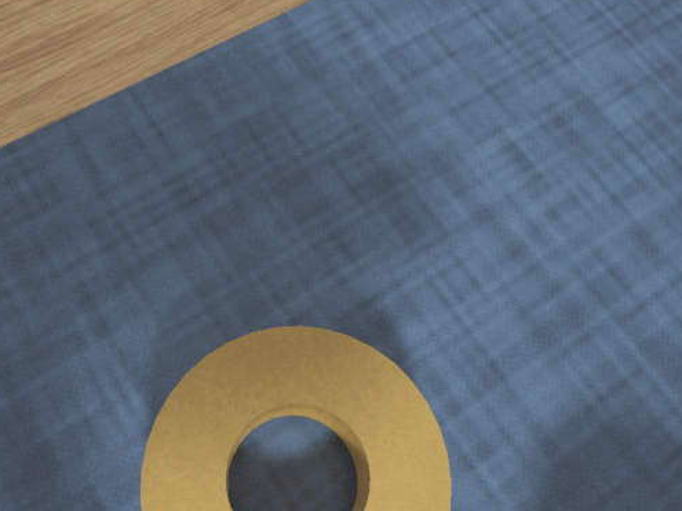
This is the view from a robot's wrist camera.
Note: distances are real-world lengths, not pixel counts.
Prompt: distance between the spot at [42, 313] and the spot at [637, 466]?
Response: 0.159 m

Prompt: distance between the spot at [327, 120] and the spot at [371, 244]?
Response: 0.042 m

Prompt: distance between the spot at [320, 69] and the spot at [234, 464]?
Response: 0.121 m

